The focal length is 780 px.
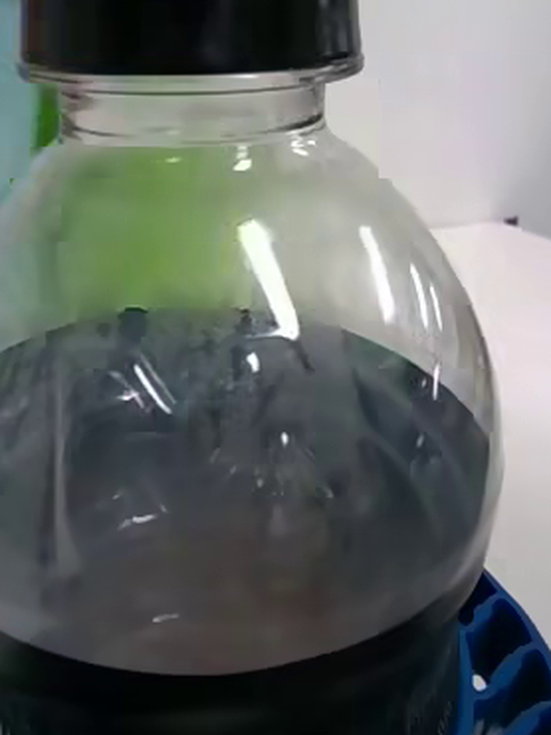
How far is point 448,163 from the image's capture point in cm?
85.4

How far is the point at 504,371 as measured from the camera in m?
0.593

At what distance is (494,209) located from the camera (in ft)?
3.149

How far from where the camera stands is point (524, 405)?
21.75 inches

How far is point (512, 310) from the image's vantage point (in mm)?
714

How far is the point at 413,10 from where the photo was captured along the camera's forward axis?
706 millimetres

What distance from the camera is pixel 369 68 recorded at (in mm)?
705

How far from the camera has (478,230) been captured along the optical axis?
93.0cm

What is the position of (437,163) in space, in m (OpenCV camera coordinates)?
(0.173, -0.221, 0.840)

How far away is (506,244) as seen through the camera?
0.901 meters

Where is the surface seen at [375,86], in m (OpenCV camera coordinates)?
(0.093, -0.264, 0.720)

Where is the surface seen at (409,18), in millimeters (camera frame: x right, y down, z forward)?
(124, -323, 708)
